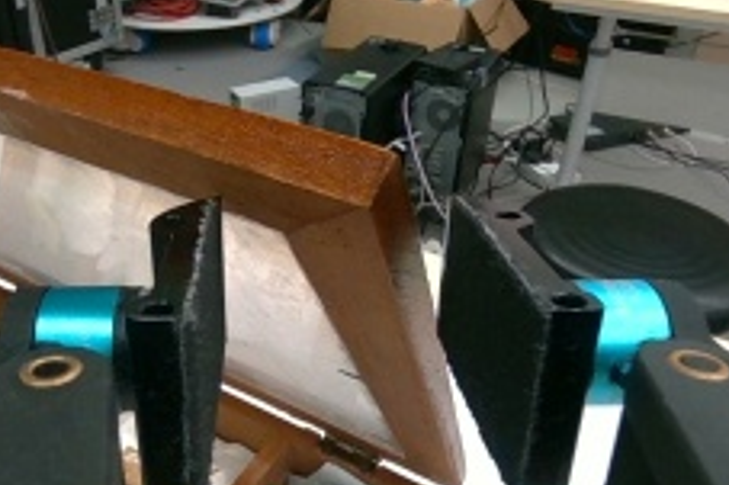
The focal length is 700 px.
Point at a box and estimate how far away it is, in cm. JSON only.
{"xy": [377, 8], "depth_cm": 248.1}
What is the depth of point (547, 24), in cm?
258.0
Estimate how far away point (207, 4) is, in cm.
286.1
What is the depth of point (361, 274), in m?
0.12
